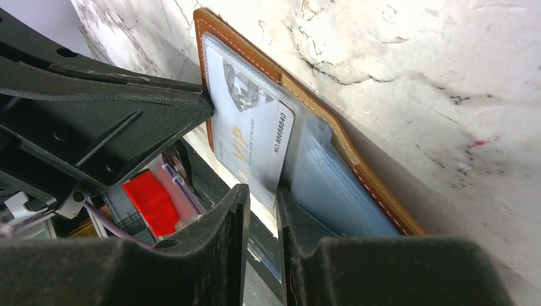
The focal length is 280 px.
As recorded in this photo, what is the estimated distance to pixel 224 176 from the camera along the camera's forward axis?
0.761ft

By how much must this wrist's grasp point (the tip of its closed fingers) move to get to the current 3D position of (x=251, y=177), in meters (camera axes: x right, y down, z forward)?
(-0.007, -0.006, 0.010)

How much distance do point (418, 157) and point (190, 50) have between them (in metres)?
0.136

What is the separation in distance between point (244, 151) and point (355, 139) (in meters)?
0.072

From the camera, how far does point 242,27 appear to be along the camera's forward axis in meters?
0.108

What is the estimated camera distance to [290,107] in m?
0.101

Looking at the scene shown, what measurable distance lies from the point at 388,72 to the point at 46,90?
0.470 ft

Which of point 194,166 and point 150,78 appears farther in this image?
point 194,166

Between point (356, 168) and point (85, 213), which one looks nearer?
point (356, 168)

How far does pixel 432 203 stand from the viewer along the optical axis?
0.078 meters

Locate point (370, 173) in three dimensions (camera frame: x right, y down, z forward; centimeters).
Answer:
(3.1, 0.6, 8.7)

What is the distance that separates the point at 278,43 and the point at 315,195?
5.8 centimetres

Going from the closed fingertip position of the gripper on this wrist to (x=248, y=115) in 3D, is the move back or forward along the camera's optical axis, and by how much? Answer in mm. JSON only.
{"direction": "back", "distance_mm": 24}

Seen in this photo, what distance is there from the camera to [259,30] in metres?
0.101

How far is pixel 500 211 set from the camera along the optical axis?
64 mm

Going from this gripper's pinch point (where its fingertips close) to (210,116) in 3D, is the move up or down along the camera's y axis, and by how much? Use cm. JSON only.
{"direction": "up", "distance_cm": 3.9}

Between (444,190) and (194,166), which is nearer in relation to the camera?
(444,190)

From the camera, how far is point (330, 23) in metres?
0.075

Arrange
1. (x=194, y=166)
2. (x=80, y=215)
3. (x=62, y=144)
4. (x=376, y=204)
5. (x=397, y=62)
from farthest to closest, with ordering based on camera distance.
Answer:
(x=80, y=215) > (x=194, y=166) > (x=62, y=144) > (x=376, y=204) > (x=397, y=62)

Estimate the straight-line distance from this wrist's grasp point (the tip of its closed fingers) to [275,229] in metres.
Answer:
0.061

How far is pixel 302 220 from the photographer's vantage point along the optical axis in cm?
9.3

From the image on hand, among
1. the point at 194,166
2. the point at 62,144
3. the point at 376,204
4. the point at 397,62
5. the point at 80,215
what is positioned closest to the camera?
the point at 397,62

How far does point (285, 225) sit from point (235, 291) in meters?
0.032

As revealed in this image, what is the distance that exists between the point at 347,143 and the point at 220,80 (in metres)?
0.070

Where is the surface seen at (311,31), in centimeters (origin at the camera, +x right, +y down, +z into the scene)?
(1.2, -3.7, 8.2)

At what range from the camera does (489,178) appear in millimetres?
62

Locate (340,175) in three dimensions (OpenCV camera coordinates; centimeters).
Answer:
(2.2, 0.7, 9.1)
